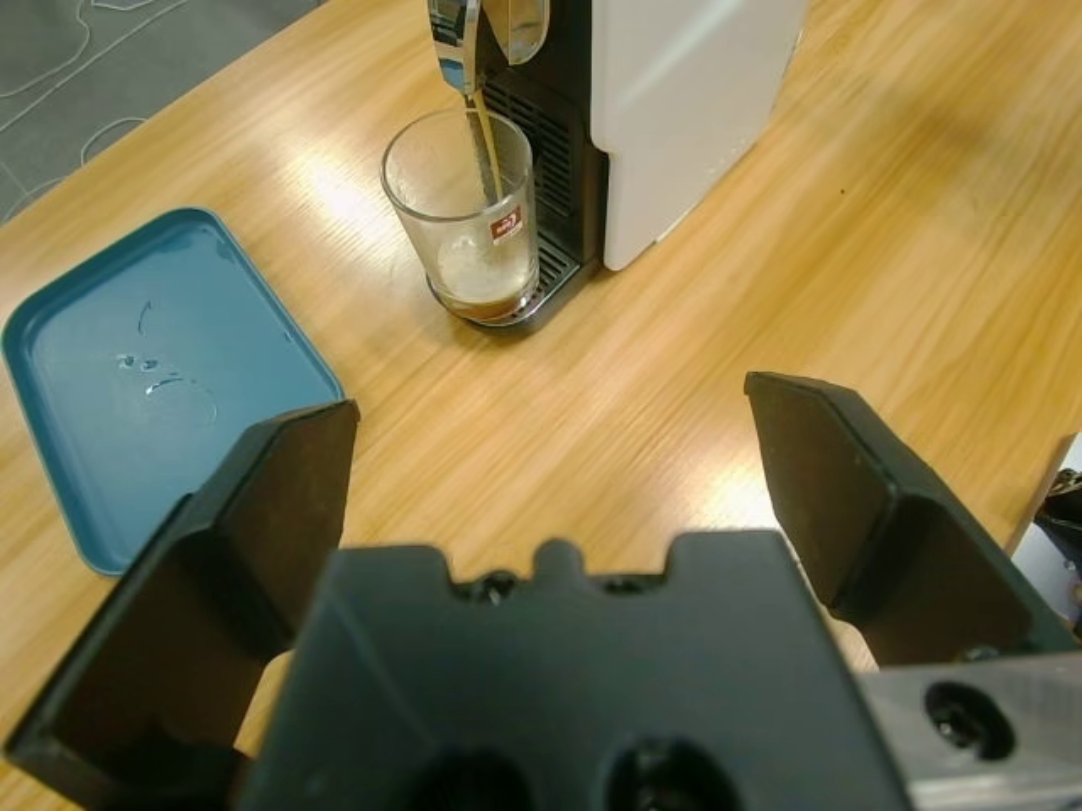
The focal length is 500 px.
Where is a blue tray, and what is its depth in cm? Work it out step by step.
Location: (159, 347)
Edges: (42, 458), (270, 293)
Apparent size = √((270 − 42)² + (458 − 293)²) = 281 px
Real size ≈ 17.1 cm
Depth = focal length × real size / apparent size = 500 × 17.1 / 281 = 30.4 cm
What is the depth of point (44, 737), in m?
0.05
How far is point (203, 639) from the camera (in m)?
0.07
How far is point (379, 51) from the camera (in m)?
0.44
